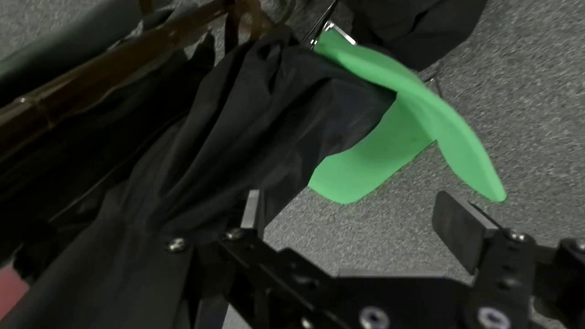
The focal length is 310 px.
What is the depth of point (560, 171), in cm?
151.1
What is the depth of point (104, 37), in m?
0.59
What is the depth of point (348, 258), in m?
2.17
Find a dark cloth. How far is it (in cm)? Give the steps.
Position in the image: (415, 29)
Edge pixels: (352, 35), (469, 35)
Apparent span = 469 - 352 = 117 px
Physical span ≈ 40.0 cm
Depth = focal length * physical span / apparent span = 310 * 40.0 / 117 = 106.0 cm
